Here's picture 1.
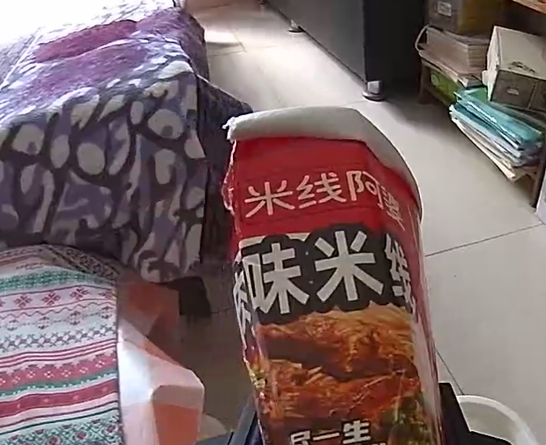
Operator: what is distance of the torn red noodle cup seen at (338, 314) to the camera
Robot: 0.084 meters
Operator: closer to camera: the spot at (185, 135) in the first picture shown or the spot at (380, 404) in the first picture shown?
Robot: the spot at (380, 404) in the first picture shown
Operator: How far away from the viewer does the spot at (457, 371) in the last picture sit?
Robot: 0.597 meters
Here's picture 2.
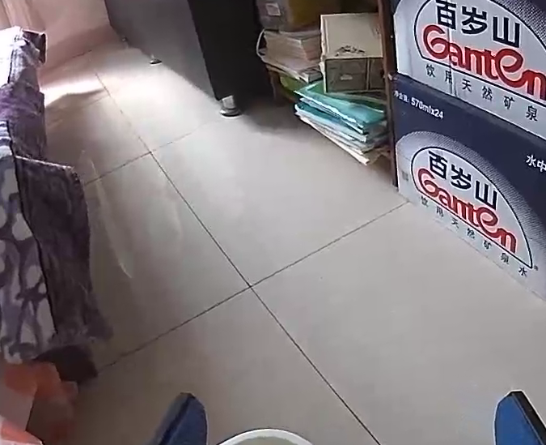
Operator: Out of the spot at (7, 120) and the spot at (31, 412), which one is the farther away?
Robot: the spot at (7, 120)
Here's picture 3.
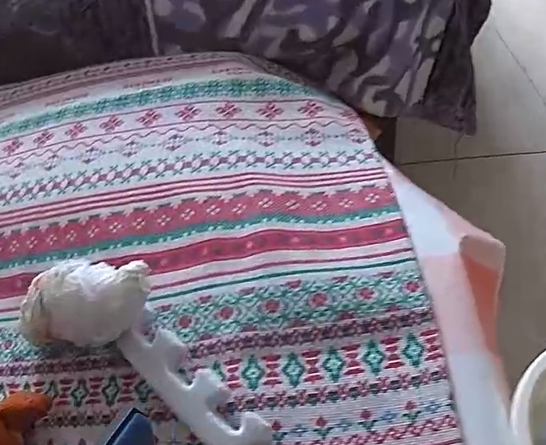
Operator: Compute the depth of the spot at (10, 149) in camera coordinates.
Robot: 0.343 meters
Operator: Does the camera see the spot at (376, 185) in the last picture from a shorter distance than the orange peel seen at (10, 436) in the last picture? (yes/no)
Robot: no
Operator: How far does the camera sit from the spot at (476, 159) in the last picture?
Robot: 0.628 meters
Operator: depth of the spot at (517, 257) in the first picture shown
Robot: 0.745 meters
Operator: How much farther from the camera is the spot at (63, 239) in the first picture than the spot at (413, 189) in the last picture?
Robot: 0.246 meters
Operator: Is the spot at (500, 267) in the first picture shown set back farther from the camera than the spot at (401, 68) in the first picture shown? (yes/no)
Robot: no
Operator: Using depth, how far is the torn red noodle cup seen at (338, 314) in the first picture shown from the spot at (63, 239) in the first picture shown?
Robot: 0.508 meters
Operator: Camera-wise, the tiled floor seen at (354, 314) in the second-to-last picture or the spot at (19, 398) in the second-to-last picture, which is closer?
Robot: the spot at (19, 398) in the second-to-last picture
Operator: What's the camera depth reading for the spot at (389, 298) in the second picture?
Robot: 0.705 meters
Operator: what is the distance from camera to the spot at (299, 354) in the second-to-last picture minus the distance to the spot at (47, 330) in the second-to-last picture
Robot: 0.118 meters
